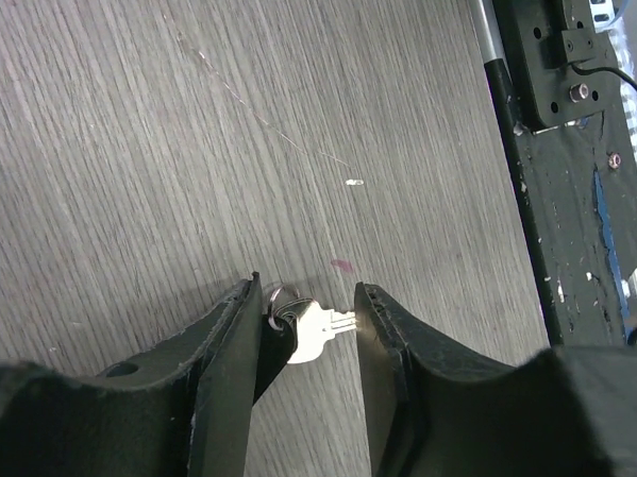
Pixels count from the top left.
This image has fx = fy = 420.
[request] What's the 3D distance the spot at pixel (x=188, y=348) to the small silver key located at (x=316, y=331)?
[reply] 8.6cm.
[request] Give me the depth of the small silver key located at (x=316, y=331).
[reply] 16.5cm.
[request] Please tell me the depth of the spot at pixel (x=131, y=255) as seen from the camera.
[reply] 13.8cm.
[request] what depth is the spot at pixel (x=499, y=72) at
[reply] 21.9cm.
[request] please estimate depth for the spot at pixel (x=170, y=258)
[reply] 14.3cm.
